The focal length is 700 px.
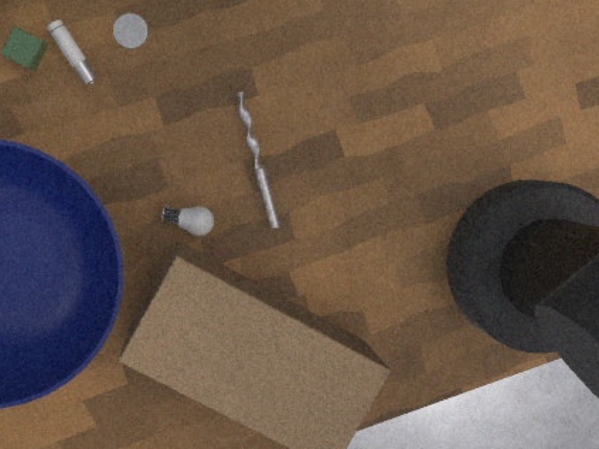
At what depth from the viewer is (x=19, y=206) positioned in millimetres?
448

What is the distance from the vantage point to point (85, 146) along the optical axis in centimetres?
45.5

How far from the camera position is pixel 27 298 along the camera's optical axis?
17.96 inches

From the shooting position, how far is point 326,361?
1.400 feet

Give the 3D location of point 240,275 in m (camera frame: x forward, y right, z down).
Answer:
(0.470, -0.041, 0.034)

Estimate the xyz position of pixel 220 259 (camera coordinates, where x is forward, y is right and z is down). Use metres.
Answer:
(0.478, -0.055, 0.024)

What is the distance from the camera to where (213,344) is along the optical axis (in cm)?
41.4

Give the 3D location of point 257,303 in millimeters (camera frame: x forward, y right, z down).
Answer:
(416, -26, 47)

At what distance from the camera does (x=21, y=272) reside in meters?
0.45

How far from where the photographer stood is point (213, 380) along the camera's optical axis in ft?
1.37

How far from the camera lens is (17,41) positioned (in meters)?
0.42

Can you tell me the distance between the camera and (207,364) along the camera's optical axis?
16.35 inches
